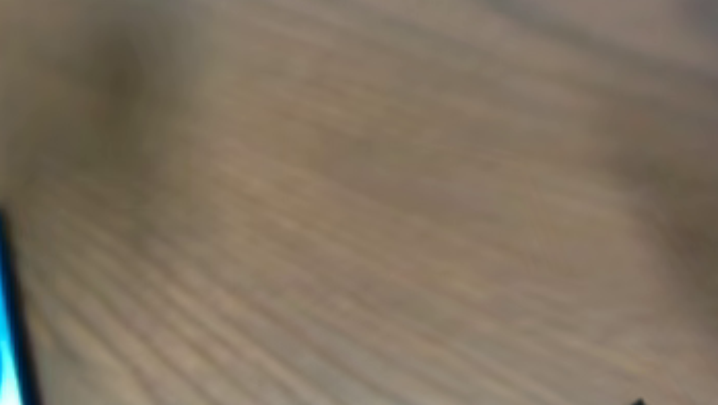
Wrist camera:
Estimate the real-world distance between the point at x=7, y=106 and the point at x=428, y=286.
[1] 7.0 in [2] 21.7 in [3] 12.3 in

[3] 12.3 in

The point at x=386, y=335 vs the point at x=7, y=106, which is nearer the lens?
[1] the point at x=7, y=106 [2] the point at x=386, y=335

[2] the point at x=386, y=335

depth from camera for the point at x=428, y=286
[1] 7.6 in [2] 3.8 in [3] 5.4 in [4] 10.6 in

[4] 10.6 in

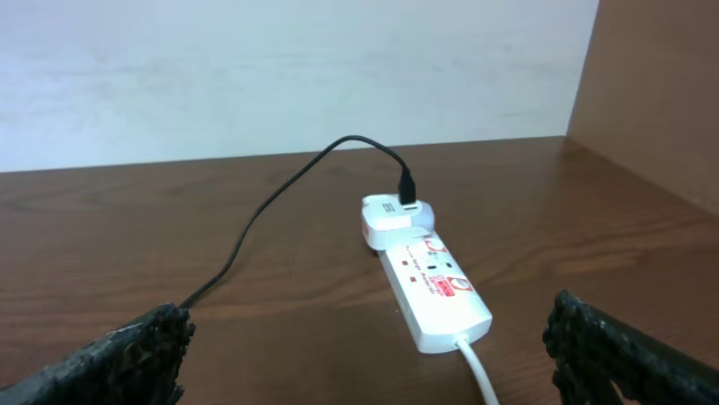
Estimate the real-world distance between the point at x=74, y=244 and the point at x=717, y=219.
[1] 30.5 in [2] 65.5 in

[1] 30.5 in

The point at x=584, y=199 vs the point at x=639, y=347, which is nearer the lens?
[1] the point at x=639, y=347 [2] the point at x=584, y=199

[1] the point at x=639, y=347

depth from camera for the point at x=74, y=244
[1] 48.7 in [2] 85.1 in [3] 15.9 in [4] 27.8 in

[3] 15.9 in

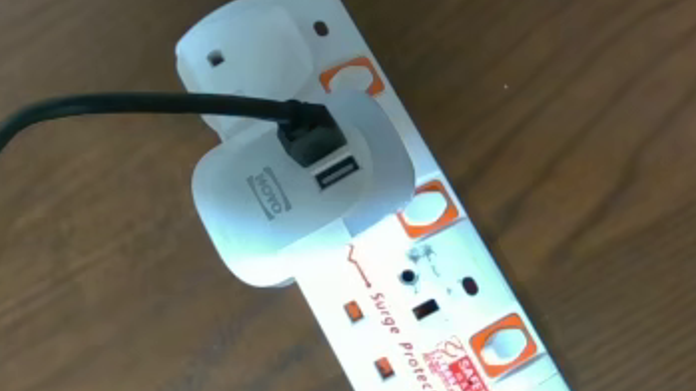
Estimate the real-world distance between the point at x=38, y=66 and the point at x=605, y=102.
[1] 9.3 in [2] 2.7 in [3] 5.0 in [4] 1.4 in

[1] 9.3 in

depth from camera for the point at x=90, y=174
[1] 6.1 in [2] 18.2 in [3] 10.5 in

[3] 10.5 in

